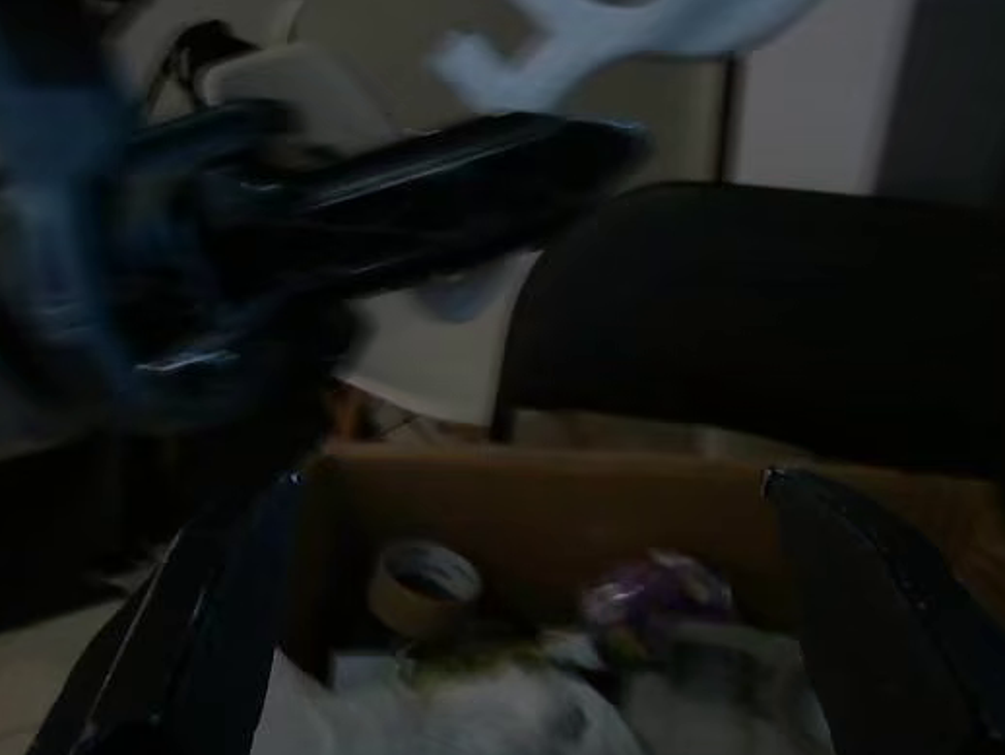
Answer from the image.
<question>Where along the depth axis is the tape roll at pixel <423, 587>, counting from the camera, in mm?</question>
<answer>488 mm</answer>
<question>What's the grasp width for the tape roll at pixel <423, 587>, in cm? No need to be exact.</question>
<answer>6 cm</answer>
